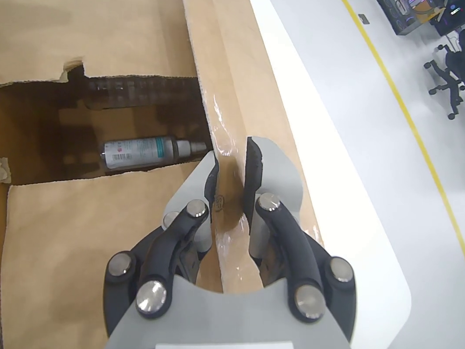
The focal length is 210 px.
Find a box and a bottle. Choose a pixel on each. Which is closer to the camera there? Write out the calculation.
Box: pixel (43, 22), depth: about 14.8 cm
Bottle: pixel (162, 151), depth: about 28.0 cm
Comparison: 14.8 < 28.0
Closer: box
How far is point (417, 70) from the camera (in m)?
2.092
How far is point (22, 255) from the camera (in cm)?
12.3
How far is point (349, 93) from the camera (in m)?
1.529
